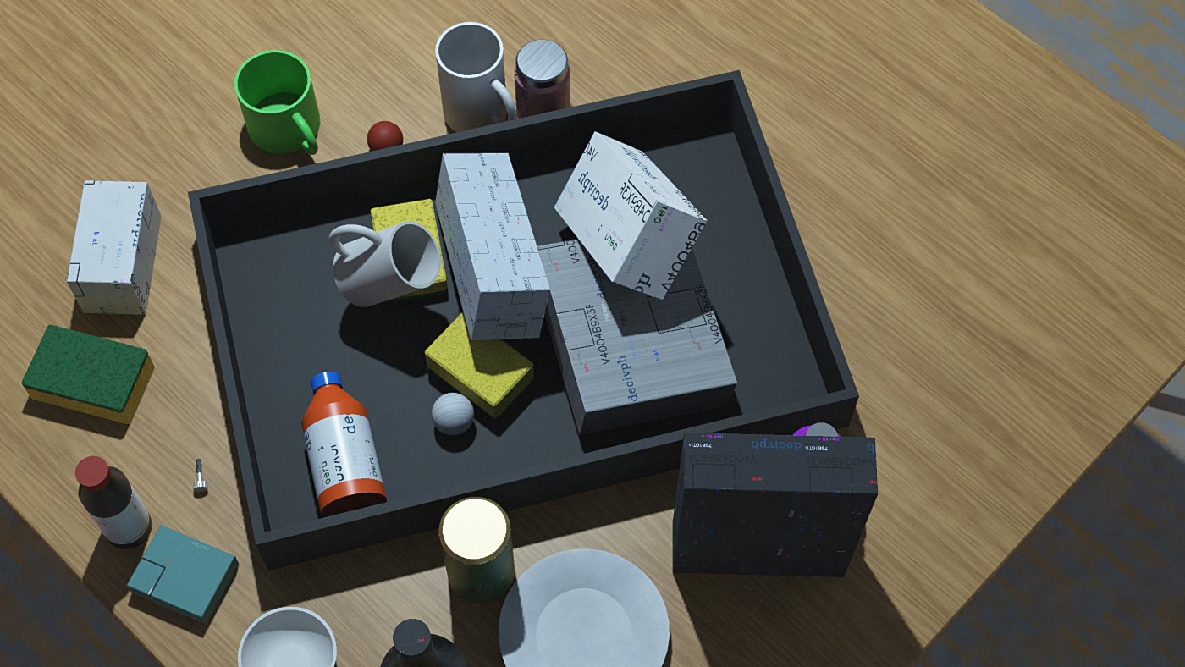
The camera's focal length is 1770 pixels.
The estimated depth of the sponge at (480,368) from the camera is 1.79m.
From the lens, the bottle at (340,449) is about 1.72m away.
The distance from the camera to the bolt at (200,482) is 1.76m.
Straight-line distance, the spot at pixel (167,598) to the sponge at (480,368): 0.38m.
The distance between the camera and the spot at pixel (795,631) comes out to 1.71m.
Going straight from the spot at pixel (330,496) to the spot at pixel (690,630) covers 0.37m.
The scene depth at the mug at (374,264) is 1.75m.
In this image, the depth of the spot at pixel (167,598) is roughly 1.70m.
